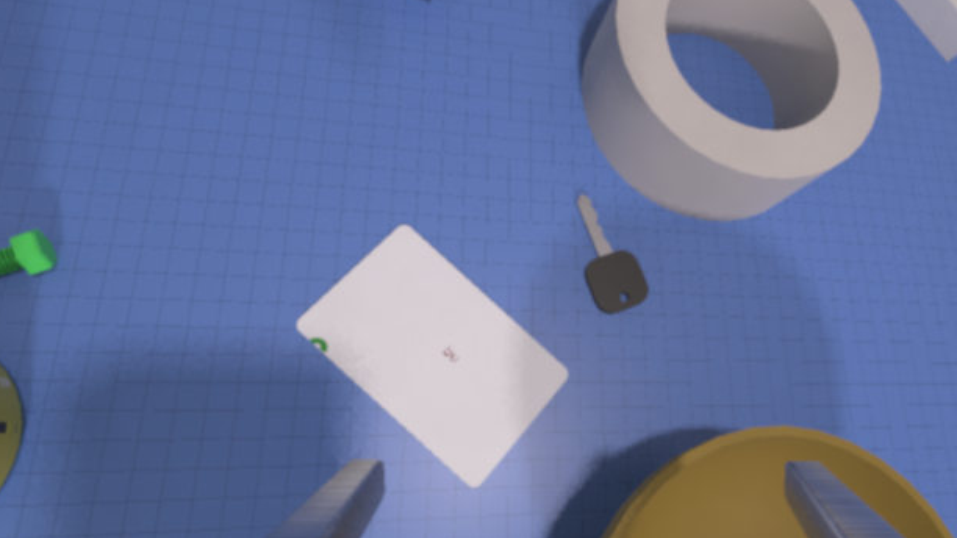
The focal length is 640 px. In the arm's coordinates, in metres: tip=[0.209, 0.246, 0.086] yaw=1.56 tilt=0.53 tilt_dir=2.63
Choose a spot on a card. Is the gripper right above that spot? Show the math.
Card: pixel (435, 354)
Spot straight below the gripper: (504, 465)
Gap right in the image ~ -0.027 m
Gap up in the image ~ 0.039 m
Image right, in the arm's axes = (cos(yaw), sin(yaw)) = (cos(1.56), sin(1.56)) = (0.011, 1.000)
Image up, in the arm's axes = (-sin(yaw), cos(yaw)) = (-1.000, 0.011)
Move = gap right * image right + gap up * image up = -0.027 * (0.011, 1.000) + 0.039 * (-1.000, 0.011) = (-0.039, -0.027) m
New position = tip + move = (0.209, 0.246) + (-0.039, -0.027) = (0.170, 0.219) m
Distance to move = sqrt((-0.039)**2 + (-0.027)**2) = 0.047 m
Lined up (within 0.02 m)? 0.047 >= 0.02, so no
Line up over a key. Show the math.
Key: pixel (610, 269)
Spot straight below the gripper: (504, 465)
Gap right in the image ~ 0.039 m
Gap up in the image ~ 0.075 m
Image right, in the arm's axes = (cos(yaw), sin(yaw)) = (cos(1.56), sin(1.56)) = (0.011, 1.000)
Image up, in the arm's axes = (-sin(yaw), cos(yaw)) = (-1.000, 0.011)
Move = gap right * image right + gap up * image up = 0.039 * (0.011, 1.000) + 0.075 * (-1.000, 0.011) = (-0.075, 0.040) m
New position = tip + move = (0.209, 0.246) + (-0.075, 0.040) = (0.134, 0.286) m
Distance to move = sqrt((-0.075)**2 + 0.040**2) = 0.085 m
Already lined up (within 0.02 m)? 0.085 >= 0.02, so no
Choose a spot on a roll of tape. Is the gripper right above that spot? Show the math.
Roll of tape: pixel (760, 25)
Spot straight below the gripper: (504, 465)
Gap right in the image ~ 0.107 m
Gap up in the image ~ 0.190 m
Image right, in the arm's axes = (cos(yaw), sin(yaw)) = (cos(1.56), sin(1.56)) = (0.011, 1.000)
Image up, in the arm's axes = (-sin(yaw), cos(yaw)) = (-1.000, 0.011)
Move = gap right * image right + gap up * image up = 0.107 * (0.011, 1.000) + 0.190 * (-1.000, 0.011) = (-0.189, 0.109) m
New position = tip + move = (0.209, 0.246) + (-0.189, 0.109) = (0.020, 0.355) m
Distance to move = sqrt((-0.189)**2 + 0.109**2) = 0.218 m
Lined up (within 0.02 m)? 0.218 >= 0.02, so no
